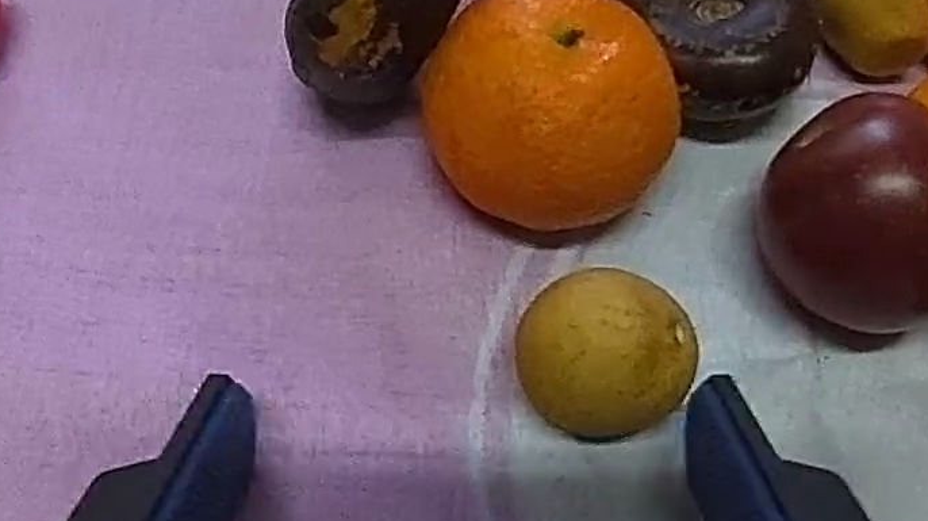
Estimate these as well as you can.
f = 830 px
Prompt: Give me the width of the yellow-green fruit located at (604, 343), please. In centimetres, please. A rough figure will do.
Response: My estimate is 3 cm.

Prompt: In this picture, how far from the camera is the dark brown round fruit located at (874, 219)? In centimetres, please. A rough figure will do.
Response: 12 cm, roughly.

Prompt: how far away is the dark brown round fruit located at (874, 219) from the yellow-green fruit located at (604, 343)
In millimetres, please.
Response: Roughly 47 mm.

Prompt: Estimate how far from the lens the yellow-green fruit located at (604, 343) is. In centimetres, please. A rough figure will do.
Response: I'd estimate 11 cm.

